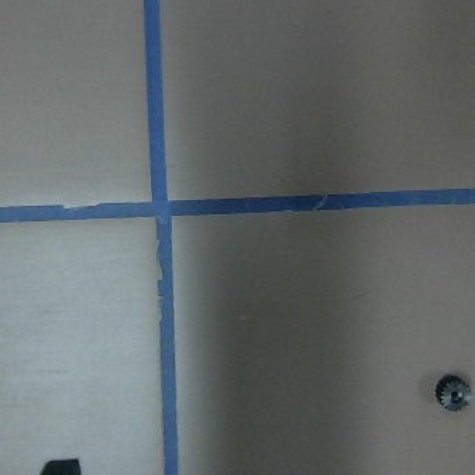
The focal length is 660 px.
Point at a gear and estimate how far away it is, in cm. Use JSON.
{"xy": [453, 389], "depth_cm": 44.8}
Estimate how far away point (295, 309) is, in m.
0.440
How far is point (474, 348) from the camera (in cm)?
44.8
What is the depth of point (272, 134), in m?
0.420
